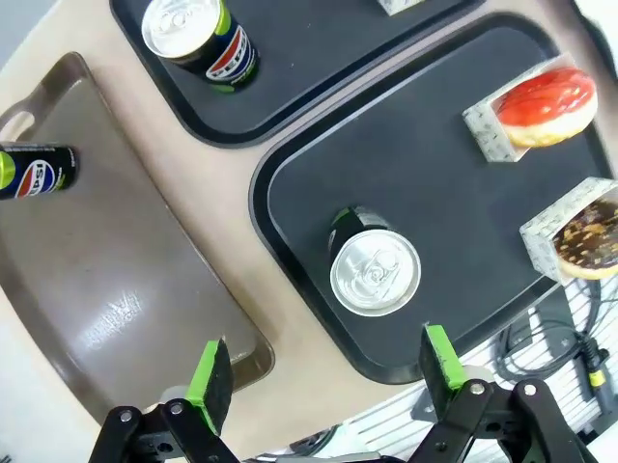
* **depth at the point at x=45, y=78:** 26.9 centimetres.
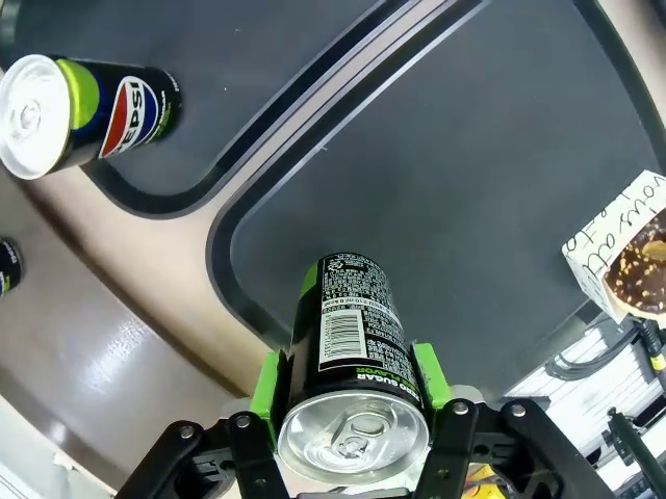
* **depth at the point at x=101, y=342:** 28.6 centimetres.
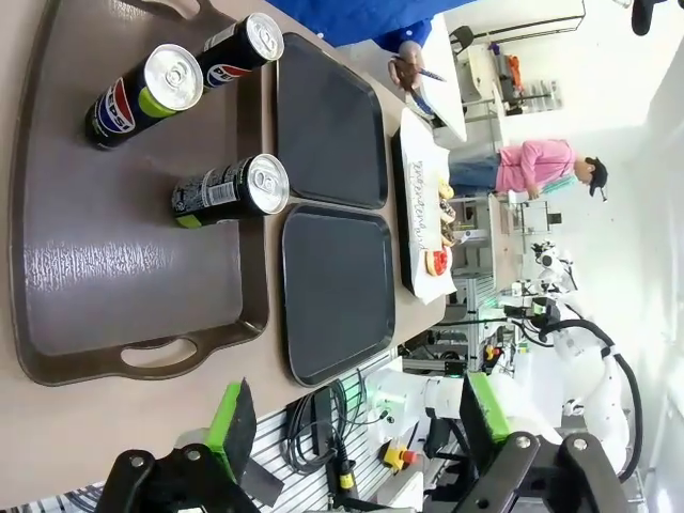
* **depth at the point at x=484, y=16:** 409.0 centimetres.
